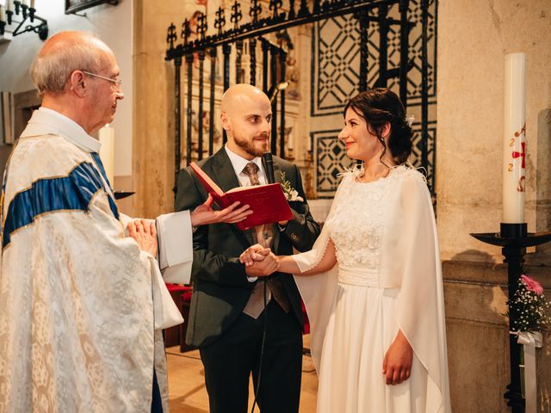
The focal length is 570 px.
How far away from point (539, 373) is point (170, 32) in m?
3.97

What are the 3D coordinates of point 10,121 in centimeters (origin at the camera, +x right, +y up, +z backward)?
(-309, 99, -670)

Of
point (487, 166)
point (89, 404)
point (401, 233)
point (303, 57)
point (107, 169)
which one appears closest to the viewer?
point (89, 404)

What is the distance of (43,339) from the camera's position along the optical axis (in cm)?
171

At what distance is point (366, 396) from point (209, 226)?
933 millimetres

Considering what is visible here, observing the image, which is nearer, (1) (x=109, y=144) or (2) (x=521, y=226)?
(2) (x=521, y=226)

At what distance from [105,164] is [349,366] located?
1825 millimetres

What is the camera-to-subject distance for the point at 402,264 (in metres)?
2.13

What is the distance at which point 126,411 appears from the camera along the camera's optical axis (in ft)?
5.72

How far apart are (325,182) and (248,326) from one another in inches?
182

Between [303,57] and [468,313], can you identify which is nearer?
[468,313]

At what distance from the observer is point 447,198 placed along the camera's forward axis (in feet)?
8.92

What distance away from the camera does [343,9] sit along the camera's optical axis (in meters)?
3.70

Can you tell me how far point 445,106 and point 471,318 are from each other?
100 cm

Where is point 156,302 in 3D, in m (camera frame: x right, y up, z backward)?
(-0.40, -0.32, -1.90)

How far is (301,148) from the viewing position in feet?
23.0

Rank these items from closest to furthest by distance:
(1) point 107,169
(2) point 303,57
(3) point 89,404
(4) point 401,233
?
(3) point 89,404 < (4) point 401,233 < (1) point 107,169 < (2) point 303,57

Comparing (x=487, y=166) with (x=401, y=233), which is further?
(x=487, y=166)

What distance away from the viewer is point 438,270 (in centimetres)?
211

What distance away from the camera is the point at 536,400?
7.47 ft

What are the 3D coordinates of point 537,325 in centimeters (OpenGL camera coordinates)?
(100, -46, -220)

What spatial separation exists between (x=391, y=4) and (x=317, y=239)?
5.86 feet

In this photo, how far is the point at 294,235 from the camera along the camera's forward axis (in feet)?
8.02
